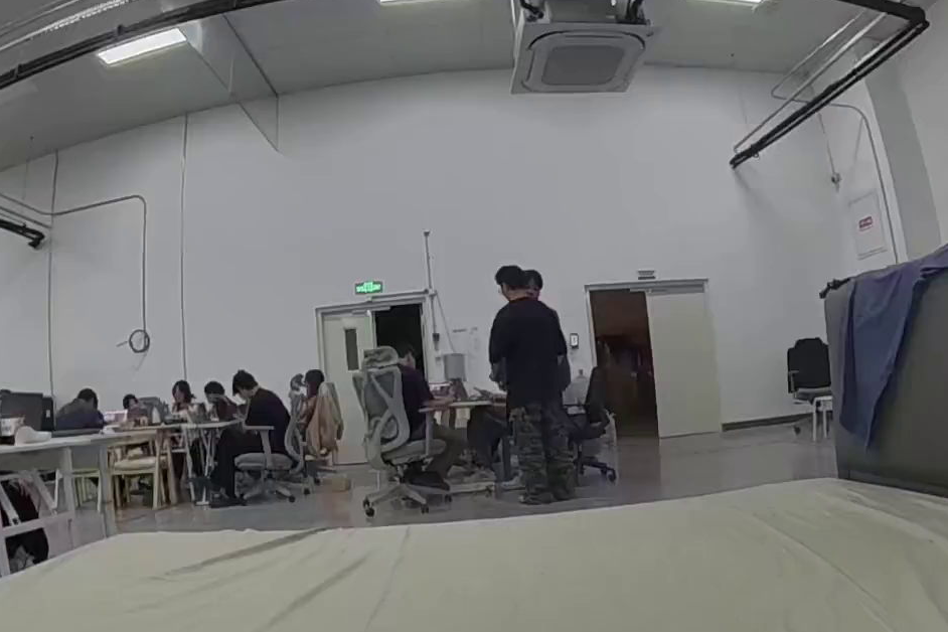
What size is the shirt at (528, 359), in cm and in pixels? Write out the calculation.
True span ≈ 70.8 cm
Opposite edges: (517, 298), (537, 402)
Span in the image = sqrt((537 - 517)^2 + (402 - 298)^2) = 106 px
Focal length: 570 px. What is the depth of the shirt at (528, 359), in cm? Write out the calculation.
Depth = focal length * true span / span in the image = 570 * 70.8 / 106 = 380.7 cm
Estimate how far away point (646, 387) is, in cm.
748.9
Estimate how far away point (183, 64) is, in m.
6.129
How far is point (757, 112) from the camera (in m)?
7.284
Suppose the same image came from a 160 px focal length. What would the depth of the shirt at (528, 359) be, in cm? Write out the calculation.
Depth = focal length * true span / span in the image = 160 * 70.8 / 106 = 106.9 cm
